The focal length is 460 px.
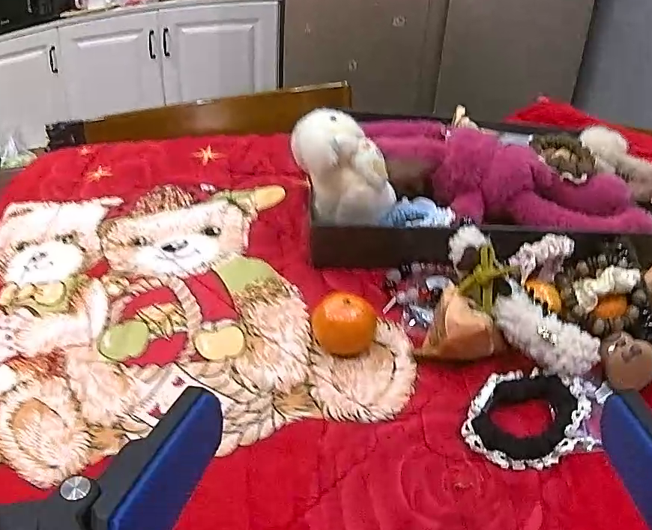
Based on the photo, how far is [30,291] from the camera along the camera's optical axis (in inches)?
12.24

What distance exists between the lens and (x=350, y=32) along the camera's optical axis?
1.141m

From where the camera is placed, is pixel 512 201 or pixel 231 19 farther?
pixel 231 19

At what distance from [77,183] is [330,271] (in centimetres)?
30.3

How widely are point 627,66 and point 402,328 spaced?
48.62 inches

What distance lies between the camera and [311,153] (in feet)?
1.009

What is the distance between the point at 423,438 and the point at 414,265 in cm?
13.8

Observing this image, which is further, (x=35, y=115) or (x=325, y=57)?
(x=35, y=115)

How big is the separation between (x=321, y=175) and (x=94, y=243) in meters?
0.209

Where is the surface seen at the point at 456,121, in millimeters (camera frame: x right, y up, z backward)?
(129, 147, -439)

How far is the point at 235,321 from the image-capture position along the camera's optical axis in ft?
0.982

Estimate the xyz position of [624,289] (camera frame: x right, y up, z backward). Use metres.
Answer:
(0.199, -0.018, -0.262)

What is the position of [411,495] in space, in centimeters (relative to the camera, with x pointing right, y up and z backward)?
(3.9, -11.5, -20.7)

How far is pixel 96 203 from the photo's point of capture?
1.333ft

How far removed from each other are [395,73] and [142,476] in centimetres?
129.8

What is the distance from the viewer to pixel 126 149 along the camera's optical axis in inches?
19.51

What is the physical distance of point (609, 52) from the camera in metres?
1.079

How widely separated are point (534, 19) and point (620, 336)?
1.196 metres

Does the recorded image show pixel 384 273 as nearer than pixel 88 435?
No

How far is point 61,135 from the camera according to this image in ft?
1.848

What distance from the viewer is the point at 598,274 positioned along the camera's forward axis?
299 millimetres

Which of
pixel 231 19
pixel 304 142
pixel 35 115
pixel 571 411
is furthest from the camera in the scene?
pixel 35 115

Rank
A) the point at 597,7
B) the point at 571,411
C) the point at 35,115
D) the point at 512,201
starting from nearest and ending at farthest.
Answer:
the point at 571,411
the point at 512,201
the point at 597,7
the point at 35,115
